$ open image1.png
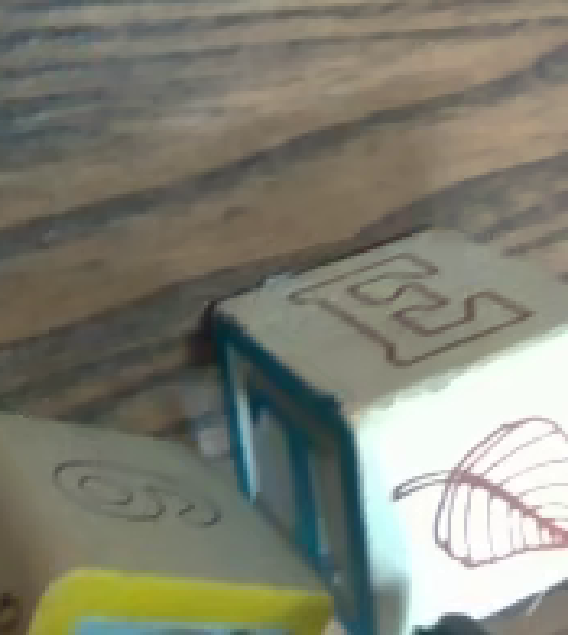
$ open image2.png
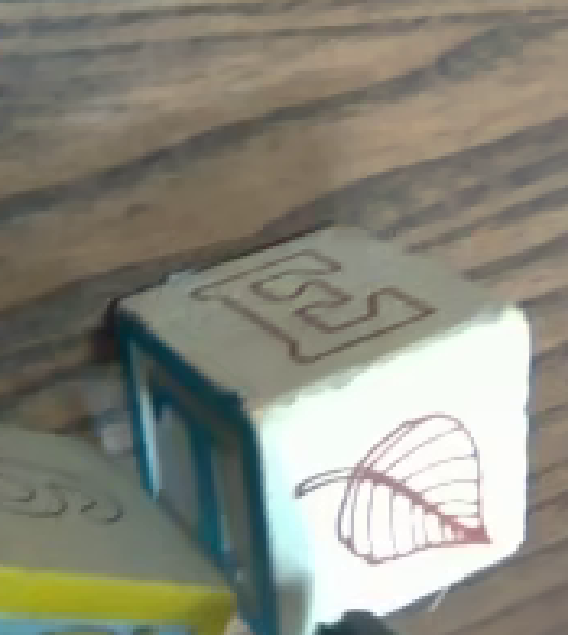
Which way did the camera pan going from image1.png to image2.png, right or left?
Right
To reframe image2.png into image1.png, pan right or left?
Left
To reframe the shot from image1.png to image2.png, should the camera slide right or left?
Right
